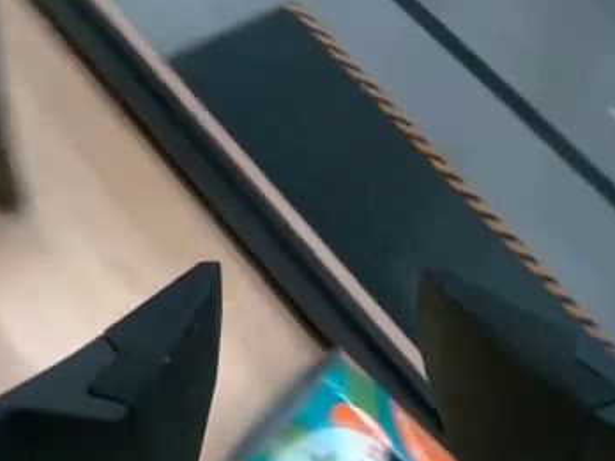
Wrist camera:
| the small orange-and-blue can at column 345, row 460 left/right of gripper | right |
| the small orange-and-blue can at column 345, row 460 distance to camera | 7.0 in |
